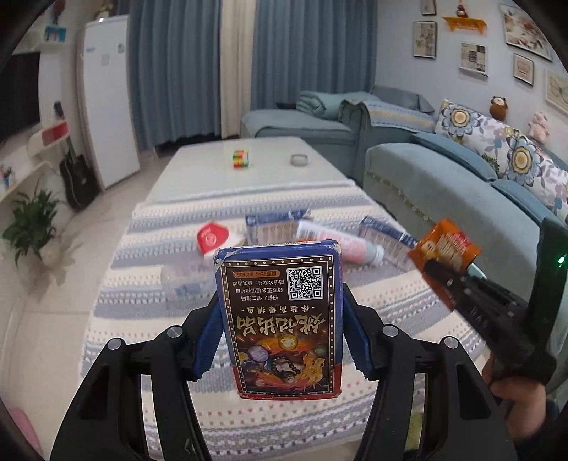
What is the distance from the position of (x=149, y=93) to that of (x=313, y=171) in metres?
2.124

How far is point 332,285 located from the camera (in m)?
0.092

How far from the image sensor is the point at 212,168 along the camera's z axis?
31.32 inches

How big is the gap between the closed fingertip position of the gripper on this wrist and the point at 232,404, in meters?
0.203

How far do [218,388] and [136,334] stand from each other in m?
0.161

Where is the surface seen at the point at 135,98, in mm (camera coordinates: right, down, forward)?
(-1535, -1410, 1533)

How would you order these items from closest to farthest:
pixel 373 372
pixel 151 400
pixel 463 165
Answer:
pixel 373 372 < pixel 151 400 < pixel 463 165

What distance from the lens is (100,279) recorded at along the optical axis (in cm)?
80.7

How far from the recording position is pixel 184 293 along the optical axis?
0.994 ft

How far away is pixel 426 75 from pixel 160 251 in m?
2.451

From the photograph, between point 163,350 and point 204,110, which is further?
point 204,110

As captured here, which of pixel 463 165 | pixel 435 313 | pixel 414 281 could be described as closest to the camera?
pixel 435 313

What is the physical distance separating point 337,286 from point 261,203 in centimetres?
51.0

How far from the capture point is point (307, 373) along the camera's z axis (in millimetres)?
91

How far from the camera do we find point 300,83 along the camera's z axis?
195.2 centimetres

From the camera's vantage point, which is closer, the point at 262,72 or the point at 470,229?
the point at 470,229

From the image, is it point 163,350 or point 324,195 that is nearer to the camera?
point 163,350

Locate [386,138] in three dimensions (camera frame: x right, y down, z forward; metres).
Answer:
(0.683, -0.640, 1.240)

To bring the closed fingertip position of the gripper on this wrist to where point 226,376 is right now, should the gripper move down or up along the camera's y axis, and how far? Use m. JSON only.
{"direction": "down", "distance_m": 0.152}

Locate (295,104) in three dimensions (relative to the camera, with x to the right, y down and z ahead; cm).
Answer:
(10.5, -124.9, 182.4)

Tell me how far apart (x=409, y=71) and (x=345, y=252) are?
2389 millimetres

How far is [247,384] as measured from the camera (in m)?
0.093

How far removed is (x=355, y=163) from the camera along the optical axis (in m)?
1.505

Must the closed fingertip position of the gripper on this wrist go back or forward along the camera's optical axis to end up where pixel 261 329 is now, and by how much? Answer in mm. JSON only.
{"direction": "back", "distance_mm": 37}

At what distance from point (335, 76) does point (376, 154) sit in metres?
1.546

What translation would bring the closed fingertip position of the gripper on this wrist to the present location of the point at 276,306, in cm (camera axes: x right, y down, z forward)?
(-0.3, -0.3, -3.8)

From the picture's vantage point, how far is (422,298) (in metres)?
0.337
